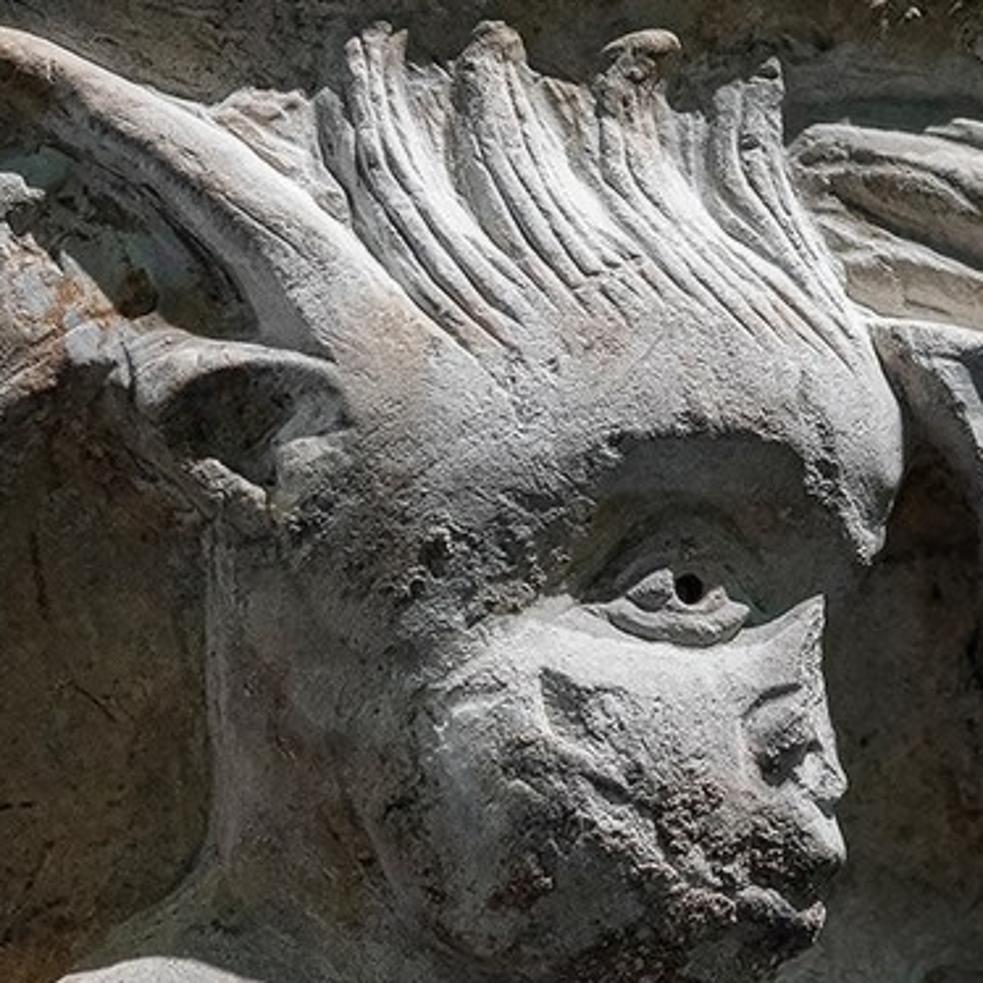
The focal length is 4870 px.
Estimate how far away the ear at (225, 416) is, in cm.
130.0
